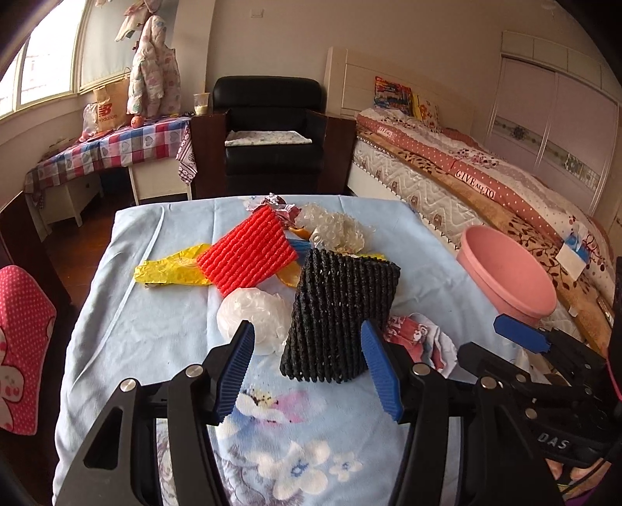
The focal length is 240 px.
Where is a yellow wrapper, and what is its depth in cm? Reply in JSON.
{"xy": [175, 269], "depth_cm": 22.5}
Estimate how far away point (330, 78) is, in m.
1.436
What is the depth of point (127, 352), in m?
0.165
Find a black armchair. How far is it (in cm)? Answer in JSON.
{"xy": [247, 102], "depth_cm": 135.2}
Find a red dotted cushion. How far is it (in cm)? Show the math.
Position in the image: (255, 250)
Edges: (210, 279), (282, 229)
Span in pixels = sqrt((282 - 210)^2 + (279 - 229)^2) = 88 px
True span: about 8.6 cm
Depth = focal length * true span / span in pixels = 240 * 8.6 / 88 = 23.5 cm
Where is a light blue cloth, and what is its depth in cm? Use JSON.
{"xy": [292, 443], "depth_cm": 13.8}
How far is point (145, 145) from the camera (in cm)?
94.3
